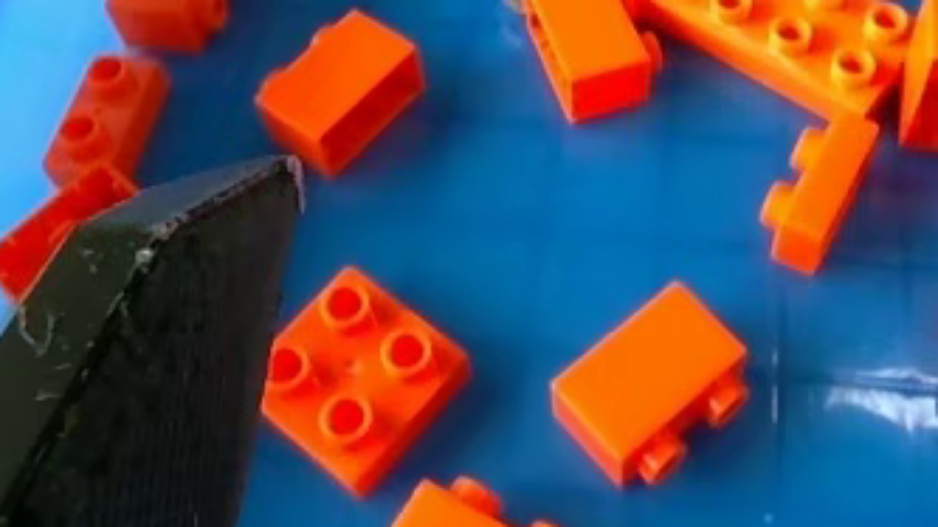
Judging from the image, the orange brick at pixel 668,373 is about 0.031 metres long.
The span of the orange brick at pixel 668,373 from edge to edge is 0.021 metres.
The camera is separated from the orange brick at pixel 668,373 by 0.189 metres.
